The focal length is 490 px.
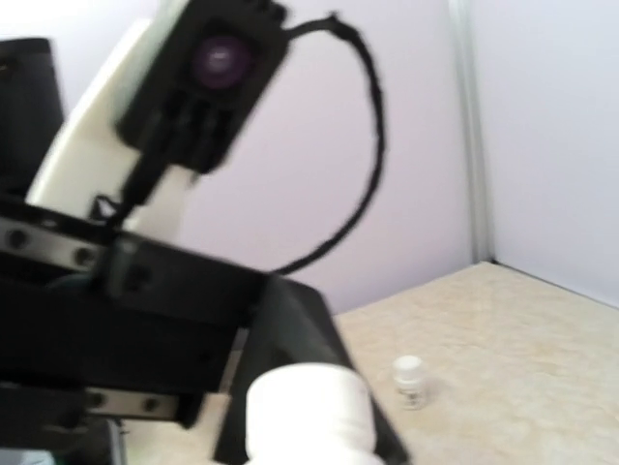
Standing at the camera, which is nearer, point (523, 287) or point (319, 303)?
point (319, 303)

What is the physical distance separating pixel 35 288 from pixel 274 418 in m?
0.085

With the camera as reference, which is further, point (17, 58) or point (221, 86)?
point (17, 58)

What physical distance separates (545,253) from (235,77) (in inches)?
33.23

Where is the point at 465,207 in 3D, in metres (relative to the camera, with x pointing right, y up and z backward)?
(0.323, 0.050, -0.964)

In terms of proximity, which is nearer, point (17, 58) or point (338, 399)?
point (338, 399)

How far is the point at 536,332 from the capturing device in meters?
0.659

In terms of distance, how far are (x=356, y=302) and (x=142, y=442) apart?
1.511ft

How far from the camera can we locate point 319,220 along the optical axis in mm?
831

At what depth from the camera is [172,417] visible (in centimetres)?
16.7

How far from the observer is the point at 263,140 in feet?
2.502

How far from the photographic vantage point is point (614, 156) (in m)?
0.652

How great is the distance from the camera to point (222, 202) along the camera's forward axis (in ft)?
2.484

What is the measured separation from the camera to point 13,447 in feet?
0.394

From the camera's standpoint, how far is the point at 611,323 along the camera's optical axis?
2.091ft

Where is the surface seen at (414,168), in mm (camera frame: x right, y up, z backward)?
(202, 119, -892)

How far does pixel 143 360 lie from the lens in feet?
0.498

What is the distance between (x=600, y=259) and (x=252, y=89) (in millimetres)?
767

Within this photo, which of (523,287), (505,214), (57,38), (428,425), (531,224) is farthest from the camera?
(505,214)

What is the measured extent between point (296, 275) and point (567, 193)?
1.563 ft

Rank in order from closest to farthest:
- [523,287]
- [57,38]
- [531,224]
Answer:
[57,38]
[523,287]
[531,224]

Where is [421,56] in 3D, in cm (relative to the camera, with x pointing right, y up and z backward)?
(21.0, 31.7, -84.9)

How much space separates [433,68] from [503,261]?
40.5cm
